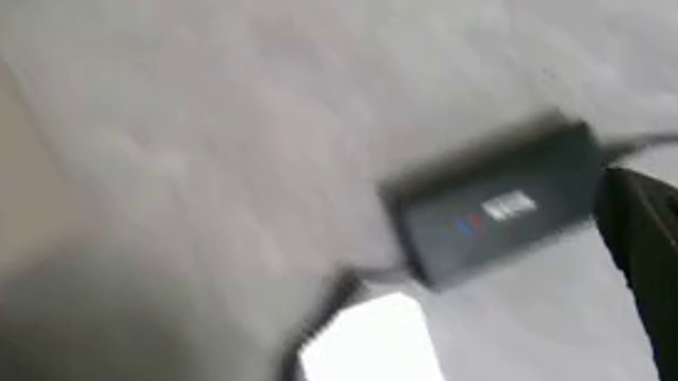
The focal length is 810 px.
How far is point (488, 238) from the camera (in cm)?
74.2
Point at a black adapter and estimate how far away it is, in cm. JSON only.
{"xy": [503, 196], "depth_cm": 73.3}
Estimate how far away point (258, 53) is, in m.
0.751
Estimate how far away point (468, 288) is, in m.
0.780
